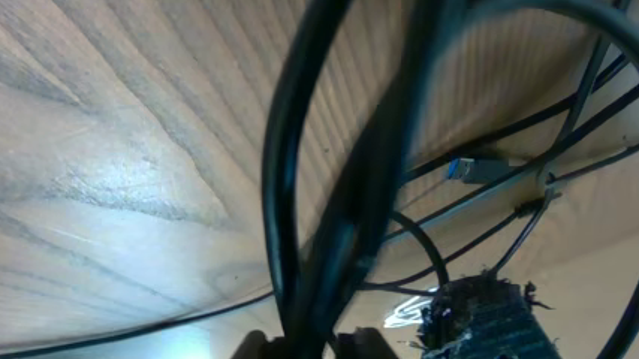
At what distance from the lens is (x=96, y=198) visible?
0.539 feet

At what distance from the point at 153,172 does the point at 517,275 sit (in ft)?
2.022

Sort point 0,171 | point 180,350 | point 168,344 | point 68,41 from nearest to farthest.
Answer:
point 68,41 < point 0,171 < point 168,344 < point 180,350

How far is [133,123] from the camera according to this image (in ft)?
0.447

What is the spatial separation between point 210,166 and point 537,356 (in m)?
0.115

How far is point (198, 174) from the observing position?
0.565ft

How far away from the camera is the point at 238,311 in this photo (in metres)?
0.368

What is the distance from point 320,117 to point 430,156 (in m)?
0.078

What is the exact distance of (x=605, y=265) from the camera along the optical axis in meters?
0.746

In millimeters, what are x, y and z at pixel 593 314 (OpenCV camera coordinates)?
(407, 202, 726)

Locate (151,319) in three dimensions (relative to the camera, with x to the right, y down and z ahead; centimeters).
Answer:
(-10.9, 9.1, 31.2)

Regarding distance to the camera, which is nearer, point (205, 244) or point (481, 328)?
point (481, 328)

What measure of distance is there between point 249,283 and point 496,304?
0.710 ft

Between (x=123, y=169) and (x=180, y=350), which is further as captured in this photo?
(x=180, y=350)

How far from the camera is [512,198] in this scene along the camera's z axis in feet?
1.067

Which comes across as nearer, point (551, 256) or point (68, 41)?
point (68, 41)

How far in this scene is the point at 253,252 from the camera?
0.853ft

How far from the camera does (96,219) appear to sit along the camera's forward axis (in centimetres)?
17.7

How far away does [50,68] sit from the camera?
110mm

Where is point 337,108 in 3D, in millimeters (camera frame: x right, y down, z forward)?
(6, -24, 165)

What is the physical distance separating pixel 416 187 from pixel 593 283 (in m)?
0.628

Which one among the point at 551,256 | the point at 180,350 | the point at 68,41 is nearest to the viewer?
the point at 68,41

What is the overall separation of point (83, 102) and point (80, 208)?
58 mm
